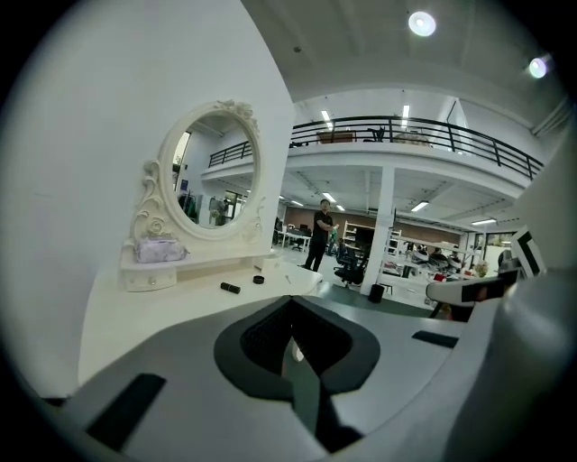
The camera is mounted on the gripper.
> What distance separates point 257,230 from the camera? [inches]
32.2
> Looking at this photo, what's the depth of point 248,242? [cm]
77.7
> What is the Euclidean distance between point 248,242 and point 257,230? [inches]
3.6
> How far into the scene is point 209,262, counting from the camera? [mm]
583
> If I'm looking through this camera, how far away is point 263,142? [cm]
71.3
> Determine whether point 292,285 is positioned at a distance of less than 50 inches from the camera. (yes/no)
Yes.
